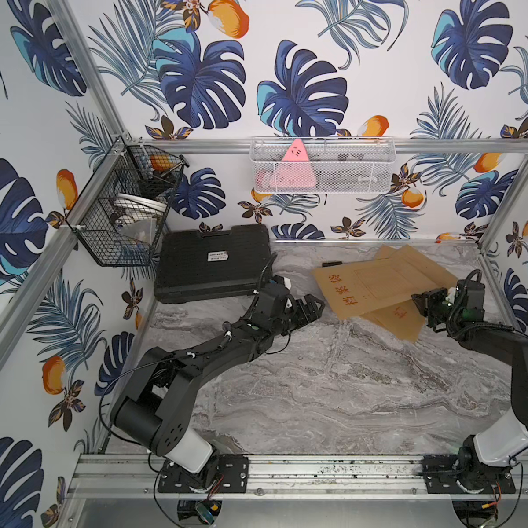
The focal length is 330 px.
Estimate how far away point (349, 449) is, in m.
0.80
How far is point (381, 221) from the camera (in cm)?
121.6
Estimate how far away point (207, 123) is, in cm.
91.8
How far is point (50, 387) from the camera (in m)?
0.69
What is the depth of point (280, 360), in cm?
94.7
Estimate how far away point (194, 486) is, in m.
0.69
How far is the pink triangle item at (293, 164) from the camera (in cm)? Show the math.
Physical size ~ 12.0 cm
Edge pixels: (293, 142), (293, 187)
Apparent size = 187 - 142 = 45 px
Distance = focal length * physical size / apparent size = 330 * 12.0 / 45 = 88.0 cm
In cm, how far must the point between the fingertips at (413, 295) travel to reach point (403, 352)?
17.0
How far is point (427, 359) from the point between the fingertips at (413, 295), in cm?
18.8
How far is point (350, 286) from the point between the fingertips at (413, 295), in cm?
18.9
